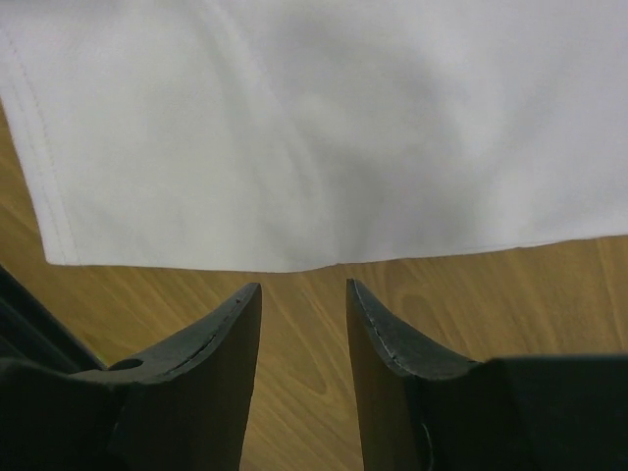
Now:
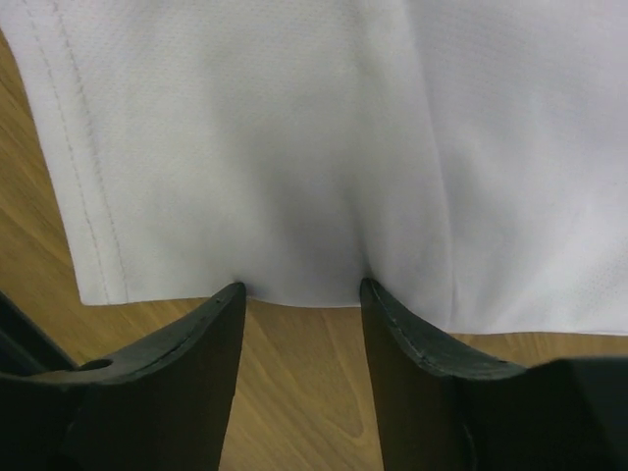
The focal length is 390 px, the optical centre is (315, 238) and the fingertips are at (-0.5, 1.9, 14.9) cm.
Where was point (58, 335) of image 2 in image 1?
[59, 311]
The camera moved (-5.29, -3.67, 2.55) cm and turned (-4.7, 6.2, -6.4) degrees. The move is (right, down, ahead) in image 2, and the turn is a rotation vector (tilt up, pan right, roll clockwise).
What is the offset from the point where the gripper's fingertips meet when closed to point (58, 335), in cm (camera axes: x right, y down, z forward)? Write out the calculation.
In image 1: (59, 311)
Lens distortion: small
With the camera's turn undone = (59, 311) rotated by (4.7, -6.2, 6.4) degrees = (-9, 250)
Parallax in y = 250 - 335 = -85 px
Pixels from centre = 250 - 238 = 12 px
Depth = (focal length * move down - pixels from centre * move ahead) / parallax = (390 * (-3.67) - 12 * 2.55) / (-85) = (-1431.3 - 30.6) / (-85) = -1461.9 / (-85) = 17.2 cm
Right of the camera ~ -11.6 cm
Down from the camera ~ 4.3 cm
Offset = (right, down, depth) - fingertips = (-11.6, 4.3, 17.2) - (-0.5, 1.9, 14.9) = (-11.1, 2.4, 2.3) cm
Would the fingertips close on that exact spot? no
